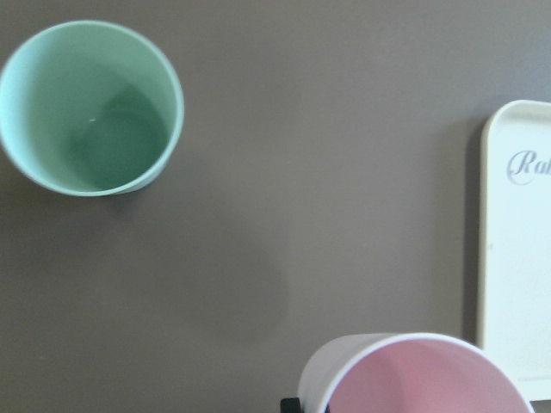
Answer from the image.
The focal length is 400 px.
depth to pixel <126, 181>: 25cm
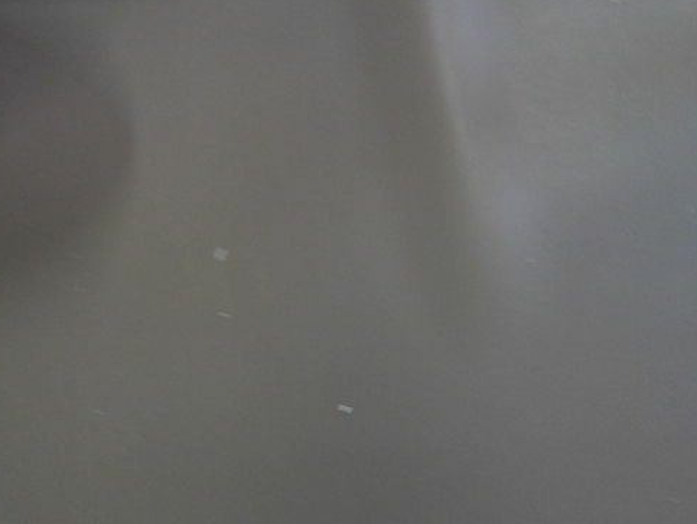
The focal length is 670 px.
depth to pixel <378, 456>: 38cm
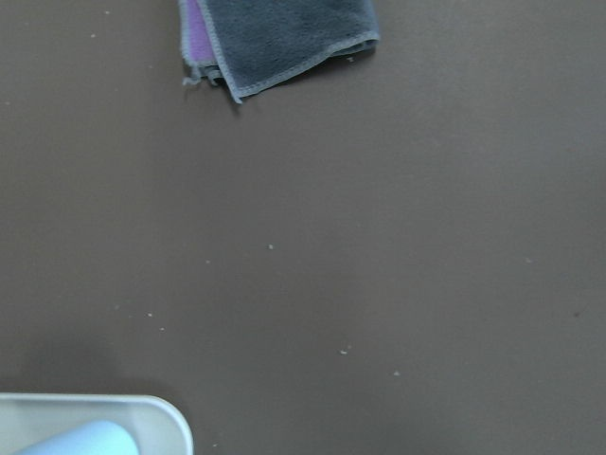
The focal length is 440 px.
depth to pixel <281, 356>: 29cm
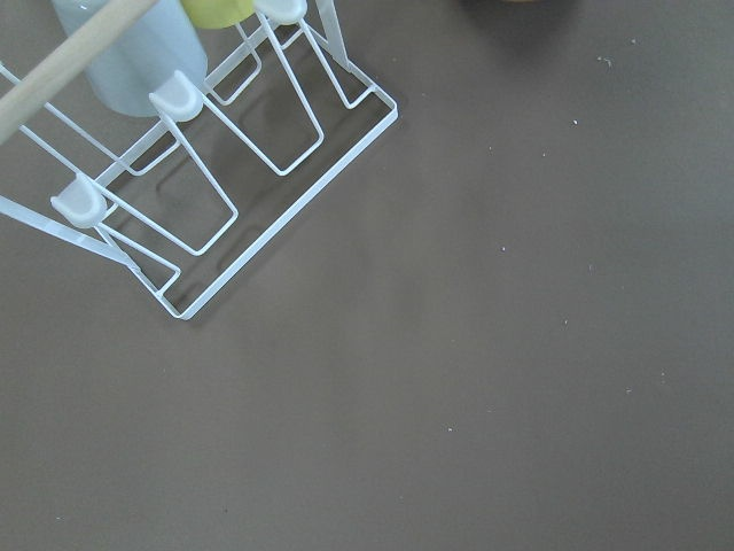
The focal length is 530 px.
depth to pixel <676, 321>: 36cm
